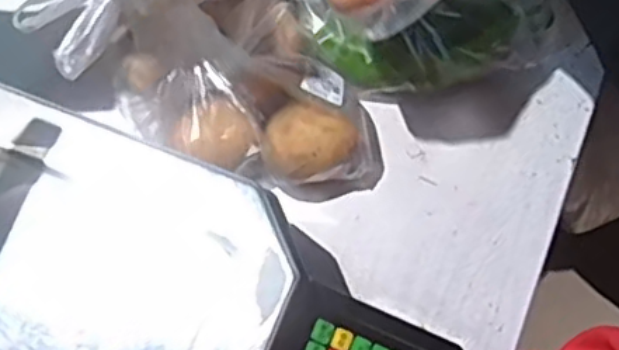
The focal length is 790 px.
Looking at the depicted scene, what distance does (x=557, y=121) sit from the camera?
713 millimetres

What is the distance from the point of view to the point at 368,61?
68.5 centimetres

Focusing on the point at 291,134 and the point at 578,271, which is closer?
the point at 291,134

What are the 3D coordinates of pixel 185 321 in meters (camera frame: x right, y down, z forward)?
(-0.082, 0.097, 0.532)

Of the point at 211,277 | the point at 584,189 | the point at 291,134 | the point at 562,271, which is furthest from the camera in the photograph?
the point at 562,271

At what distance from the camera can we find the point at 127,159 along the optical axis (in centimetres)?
56.5

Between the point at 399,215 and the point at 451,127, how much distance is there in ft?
0.314

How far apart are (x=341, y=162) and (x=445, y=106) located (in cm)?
12.3

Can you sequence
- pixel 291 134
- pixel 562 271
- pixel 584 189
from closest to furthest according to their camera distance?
pixel 291 134 < pixel 584 189 < pixel 562 271

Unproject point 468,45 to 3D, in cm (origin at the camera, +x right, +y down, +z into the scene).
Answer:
(13.5, -11.0, 66.8)

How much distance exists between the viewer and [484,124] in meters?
0.722

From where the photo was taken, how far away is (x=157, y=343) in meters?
0.530

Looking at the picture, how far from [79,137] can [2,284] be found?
0.113 m

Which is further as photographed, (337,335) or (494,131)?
(494,131)

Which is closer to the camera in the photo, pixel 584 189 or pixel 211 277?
pixel 211 277

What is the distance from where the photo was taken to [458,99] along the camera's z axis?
72.1cm

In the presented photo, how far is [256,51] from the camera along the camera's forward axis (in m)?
0.656

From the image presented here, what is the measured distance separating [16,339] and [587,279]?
3.717 ft

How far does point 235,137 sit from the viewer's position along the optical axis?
655 mm

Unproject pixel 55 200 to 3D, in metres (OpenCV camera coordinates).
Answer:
(-0.176, 0.018, 0.557)

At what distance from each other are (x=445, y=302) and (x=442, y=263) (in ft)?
0.112

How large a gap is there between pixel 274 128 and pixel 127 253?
7.37 inches

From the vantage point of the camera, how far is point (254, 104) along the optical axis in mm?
645
